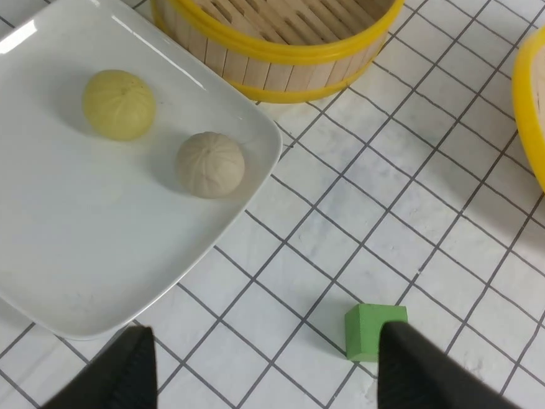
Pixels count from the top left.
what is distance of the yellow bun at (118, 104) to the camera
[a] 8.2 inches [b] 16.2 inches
b
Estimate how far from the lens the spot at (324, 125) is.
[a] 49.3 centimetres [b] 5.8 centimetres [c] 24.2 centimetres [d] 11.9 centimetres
a
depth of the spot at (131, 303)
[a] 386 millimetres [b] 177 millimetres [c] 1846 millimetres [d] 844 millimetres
a
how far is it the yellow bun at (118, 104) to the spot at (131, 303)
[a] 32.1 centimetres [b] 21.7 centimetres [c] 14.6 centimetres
c
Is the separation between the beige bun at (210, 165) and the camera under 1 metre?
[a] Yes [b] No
a
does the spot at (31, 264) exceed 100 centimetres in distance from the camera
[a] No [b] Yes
a
